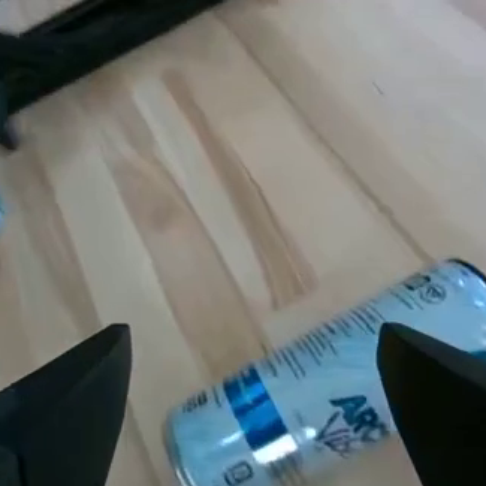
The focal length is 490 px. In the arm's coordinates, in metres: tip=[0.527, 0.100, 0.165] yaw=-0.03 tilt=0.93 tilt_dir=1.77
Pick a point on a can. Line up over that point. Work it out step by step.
Can: at (343, 391)
Going straight down, the gripper lands at: (321, 438)
Error right in the picture ≈ 0.012 m
Error up in the picture ≈ 0.016 m
Picture right, in the arm's axes = (cos(yaw), sin(yaw)) = (cos(-0.03), sin(-0.03)) = (1.000, -0.030)
Picture up, in the arm's axes = (-sin(yaw), cos(yaw)) = (0.030, 1.000)
Move = error right × picture right + error up × picture up = 0.012 × (1.000, -0.030) + 0.016 × (0.030, 1.000) = (0.012, 0.016) m
Goal = tip + move = (0.527, 0.100) + (0.012, 0.016) = (0.539, 0.116) m
Distance to move = √(0.012² + 0.016²) = 0.02000 m
Lined up before moving (within 0.02 m)? 0.02000 ≥ 0.02, so no
